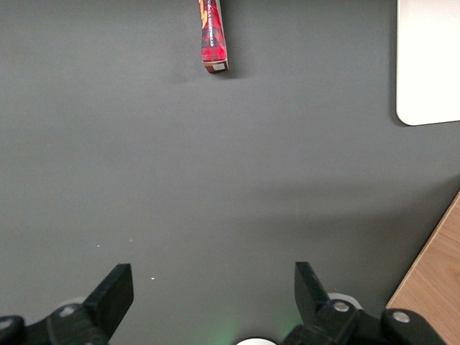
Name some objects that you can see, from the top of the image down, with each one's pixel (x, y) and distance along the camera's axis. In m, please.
red box: [213, 47], 0.442 m
white rectangular board: [428, 58], 0.517 m
brown wooden board: [430, 288], 0.543 m

